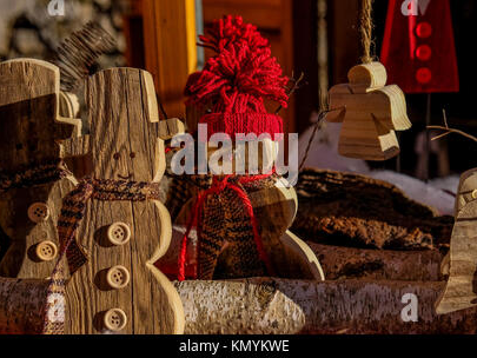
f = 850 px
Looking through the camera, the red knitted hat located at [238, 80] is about 809 millimeters away.
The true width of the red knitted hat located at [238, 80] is 96 millimeters.
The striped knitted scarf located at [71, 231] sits 761 millimeters from the camera.
